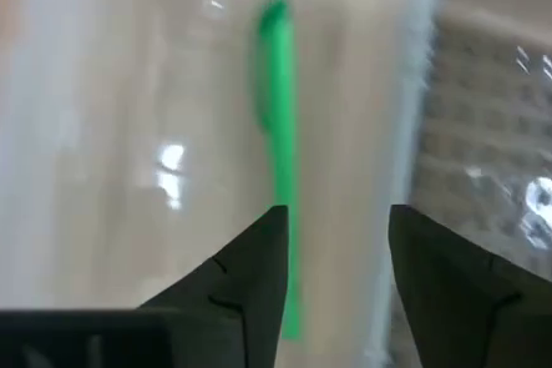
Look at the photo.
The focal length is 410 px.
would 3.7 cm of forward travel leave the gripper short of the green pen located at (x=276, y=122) Yes
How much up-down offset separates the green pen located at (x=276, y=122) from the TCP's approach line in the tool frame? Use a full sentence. In the gripper's frame, the green pen located at (x=276, y=122) sits relative to its pointing line, up or down, at 1.2 cm up.
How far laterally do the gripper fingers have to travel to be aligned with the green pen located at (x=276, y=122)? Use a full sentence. The lateral shift required before the jaws line up with the green pen located at (x=276, y=122) is 2.4 cm to the left.
